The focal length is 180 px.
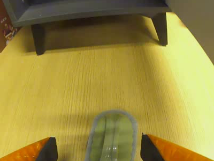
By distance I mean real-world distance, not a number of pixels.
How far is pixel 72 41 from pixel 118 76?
0.590ft

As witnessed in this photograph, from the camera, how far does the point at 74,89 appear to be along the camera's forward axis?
355 mm

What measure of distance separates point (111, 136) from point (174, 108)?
0.436 feet

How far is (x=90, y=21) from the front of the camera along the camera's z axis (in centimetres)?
50.9

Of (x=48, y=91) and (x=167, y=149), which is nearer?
(x=167, y=149)

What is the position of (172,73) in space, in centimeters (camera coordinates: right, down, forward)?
(14.2, -1.6, 36.4)

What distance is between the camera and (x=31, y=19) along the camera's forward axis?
33.6cm

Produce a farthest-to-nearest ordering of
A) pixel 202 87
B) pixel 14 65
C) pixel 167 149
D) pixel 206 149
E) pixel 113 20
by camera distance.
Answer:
1. pixel 113 20
2. pixel 14 65
3. pixel 202 87
4. pixel 206 149
5. pixel 167 149

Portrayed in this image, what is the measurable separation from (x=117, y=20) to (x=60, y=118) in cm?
36.6

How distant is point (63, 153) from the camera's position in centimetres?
27.1

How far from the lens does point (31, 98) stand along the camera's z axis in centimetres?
34.6

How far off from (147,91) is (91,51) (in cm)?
17.8

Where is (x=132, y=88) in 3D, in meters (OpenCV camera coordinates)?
(0.052, 0.019, 0.347)

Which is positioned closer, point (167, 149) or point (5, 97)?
point (167, 149)

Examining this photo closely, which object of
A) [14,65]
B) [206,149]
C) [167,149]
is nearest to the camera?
[167,149]

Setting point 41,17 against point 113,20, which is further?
point 113,20

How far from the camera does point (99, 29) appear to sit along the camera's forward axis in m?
0.481

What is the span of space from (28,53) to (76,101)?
22.6 centimetres

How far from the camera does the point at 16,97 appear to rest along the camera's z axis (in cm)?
34.9

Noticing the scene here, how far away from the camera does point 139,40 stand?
0.440m

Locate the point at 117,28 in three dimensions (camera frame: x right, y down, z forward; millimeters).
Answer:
(29, -167, 477)

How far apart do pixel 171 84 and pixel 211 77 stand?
10.4 centimetres

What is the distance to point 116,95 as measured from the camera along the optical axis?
339 mm
